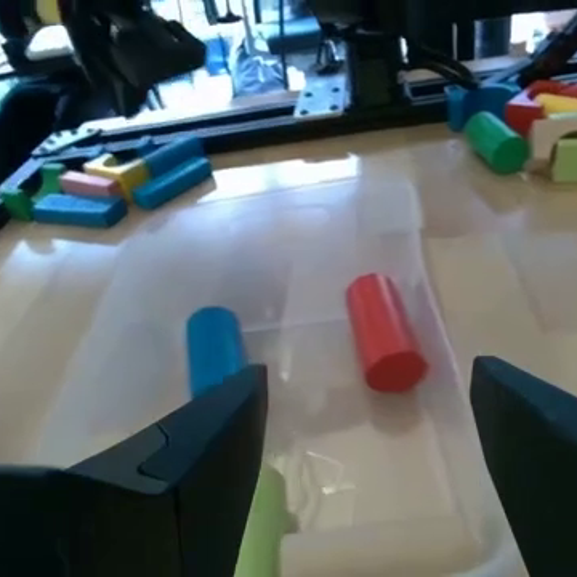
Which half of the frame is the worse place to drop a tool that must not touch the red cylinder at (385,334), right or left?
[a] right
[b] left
a
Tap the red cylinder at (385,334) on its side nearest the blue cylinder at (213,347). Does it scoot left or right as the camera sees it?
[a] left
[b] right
b
